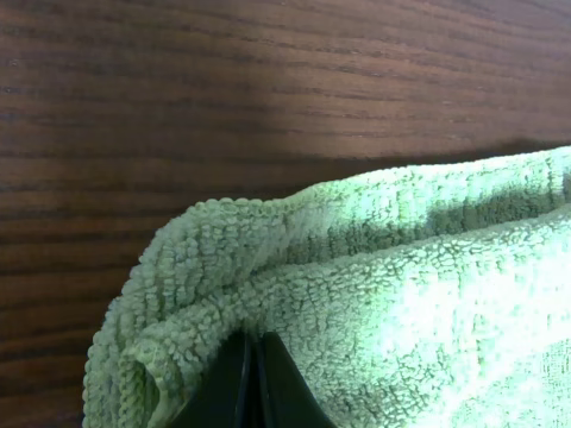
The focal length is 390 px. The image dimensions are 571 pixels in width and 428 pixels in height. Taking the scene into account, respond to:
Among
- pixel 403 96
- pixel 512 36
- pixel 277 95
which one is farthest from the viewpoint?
pixel 512 36

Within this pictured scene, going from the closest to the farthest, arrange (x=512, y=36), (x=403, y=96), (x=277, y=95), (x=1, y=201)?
1. (x=1, y=201)
2. (x=277, y=95)
3. (x=403, y=96)
4. (x=512, y=36)

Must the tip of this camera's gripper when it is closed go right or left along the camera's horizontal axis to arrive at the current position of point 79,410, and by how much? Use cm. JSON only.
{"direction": "left", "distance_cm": 3.5}

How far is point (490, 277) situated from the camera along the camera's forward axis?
13.2 cm

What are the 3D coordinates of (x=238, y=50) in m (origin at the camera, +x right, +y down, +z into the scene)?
(-0.013, -0.043, 0.100)

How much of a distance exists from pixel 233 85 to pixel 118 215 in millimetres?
45

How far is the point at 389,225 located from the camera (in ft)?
0.407

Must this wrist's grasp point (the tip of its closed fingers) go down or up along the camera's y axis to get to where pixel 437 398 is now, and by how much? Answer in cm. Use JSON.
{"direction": "down", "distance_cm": 2.4}

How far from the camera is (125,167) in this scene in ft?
0.279

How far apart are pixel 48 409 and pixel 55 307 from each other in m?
0.021

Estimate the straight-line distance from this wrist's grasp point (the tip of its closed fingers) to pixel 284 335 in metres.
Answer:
0.010

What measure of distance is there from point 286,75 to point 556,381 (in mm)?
164

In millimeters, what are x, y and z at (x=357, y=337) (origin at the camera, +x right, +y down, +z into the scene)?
(19, 34, 108)

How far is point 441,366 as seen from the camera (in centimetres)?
12.5

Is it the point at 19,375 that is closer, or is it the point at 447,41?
the point at 19,375

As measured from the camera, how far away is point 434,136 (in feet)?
0.461

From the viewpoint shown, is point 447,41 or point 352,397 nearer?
point 352,397

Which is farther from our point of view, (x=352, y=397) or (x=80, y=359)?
(x=352, y=397)

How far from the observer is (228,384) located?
2.60 inches

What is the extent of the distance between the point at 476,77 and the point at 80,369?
0.162 meters

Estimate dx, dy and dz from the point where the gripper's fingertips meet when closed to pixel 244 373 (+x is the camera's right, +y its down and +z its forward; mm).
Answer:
(2, -4, -23)

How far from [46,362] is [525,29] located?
0.208m

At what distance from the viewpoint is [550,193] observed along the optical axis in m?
0.164

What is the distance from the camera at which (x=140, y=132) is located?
87mm

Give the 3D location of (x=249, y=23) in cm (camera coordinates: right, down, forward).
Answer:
(-1.0, -5.1, 10.2)

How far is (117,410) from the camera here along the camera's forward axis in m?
0.079
